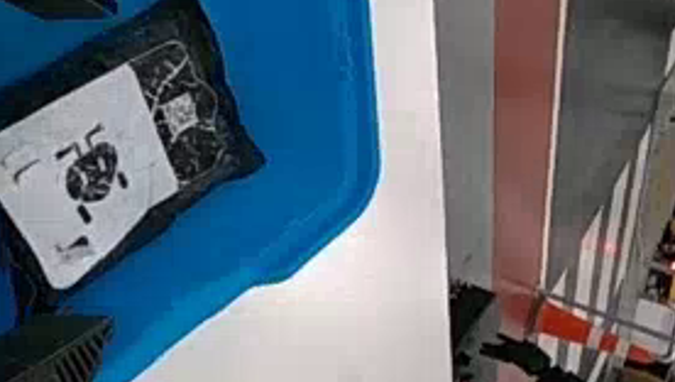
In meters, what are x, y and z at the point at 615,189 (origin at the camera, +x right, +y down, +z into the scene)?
(2.709, -0.017, 5.317)

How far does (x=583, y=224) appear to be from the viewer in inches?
178.30

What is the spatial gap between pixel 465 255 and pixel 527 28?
1178 millimetres

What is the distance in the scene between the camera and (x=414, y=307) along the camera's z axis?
512mm

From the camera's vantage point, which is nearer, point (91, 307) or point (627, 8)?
point (91, 307)

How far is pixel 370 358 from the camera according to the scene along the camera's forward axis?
47.2 centimetres

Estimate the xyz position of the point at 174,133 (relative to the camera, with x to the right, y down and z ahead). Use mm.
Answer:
(-69, -24, 221)

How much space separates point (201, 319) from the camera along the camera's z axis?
205 millimetres

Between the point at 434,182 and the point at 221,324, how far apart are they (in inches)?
9.50

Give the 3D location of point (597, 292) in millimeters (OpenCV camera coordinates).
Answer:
(2785, 1086, 5867)

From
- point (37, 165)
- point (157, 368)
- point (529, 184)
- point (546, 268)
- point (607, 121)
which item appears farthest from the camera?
point (607, 121)

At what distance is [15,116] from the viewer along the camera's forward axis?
6.78 inches

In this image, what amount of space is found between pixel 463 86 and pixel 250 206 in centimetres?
207.9

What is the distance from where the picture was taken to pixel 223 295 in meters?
0.210

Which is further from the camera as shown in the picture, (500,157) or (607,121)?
(607,121)

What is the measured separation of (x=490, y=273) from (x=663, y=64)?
4.460 meters

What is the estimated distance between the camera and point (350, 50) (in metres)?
0.229

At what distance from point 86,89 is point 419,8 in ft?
0.886

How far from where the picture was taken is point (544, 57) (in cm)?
293.8

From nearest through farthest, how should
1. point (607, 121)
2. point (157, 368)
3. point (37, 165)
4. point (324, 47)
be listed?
point (37, 165) < point (324, 47) < point (157, 368) < point (607, 121)

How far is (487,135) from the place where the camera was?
8.259 feet

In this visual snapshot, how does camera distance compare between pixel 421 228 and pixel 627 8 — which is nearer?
pixel 421 228

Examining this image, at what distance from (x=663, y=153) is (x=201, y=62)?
8269 millimetres
